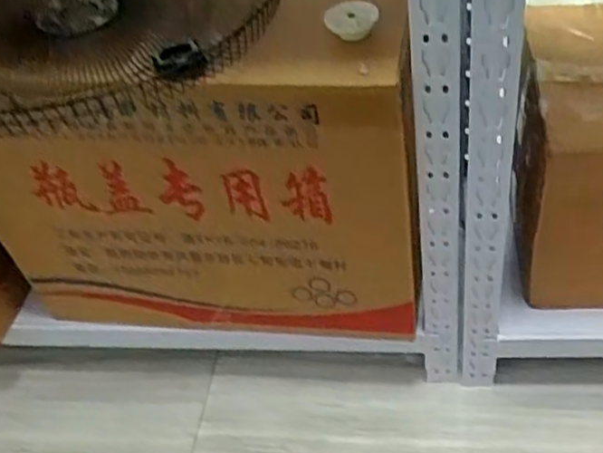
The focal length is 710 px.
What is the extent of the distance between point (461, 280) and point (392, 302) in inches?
4.33

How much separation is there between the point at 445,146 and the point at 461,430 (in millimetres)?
510

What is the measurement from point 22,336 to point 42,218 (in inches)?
12.05

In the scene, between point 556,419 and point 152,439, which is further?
point 152,439

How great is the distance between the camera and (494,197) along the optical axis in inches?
32.57

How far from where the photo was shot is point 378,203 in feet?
2.886

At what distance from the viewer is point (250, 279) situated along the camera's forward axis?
1.036 meters

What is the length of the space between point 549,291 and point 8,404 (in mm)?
941

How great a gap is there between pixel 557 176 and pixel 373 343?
1.294 feet

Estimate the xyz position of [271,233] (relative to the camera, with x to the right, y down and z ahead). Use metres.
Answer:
(-0.039, 0.009, 0.961)

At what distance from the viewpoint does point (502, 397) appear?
3.662ft

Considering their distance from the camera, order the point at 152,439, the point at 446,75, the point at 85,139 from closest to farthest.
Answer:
the point at 446,75
the point at 85,139
the point at 152,439

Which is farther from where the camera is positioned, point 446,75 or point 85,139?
point 85,139

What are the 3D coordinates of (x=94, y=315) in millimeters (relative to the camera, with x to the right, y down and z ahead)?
(-328, 144, 1184)

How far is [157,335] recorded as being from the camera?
118.7 cm

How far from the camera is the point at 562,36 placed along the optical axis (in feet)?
3.332

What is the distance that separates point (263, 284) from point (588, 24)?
0.620m

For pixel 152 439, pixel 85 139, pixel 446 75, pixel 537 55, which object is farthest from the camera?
pixel 152 439

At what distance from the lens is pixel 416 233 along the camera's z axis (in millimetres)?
911

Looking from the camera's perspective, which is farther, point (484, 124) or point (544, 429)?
point (544, 429)

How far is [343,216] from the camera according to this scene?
90.5 centimetres

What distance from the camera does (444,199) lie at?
850 millimetres

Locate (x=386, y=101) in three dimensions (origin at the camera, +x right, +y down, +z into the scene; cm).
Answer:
(9.0, -13.1, 74.2)
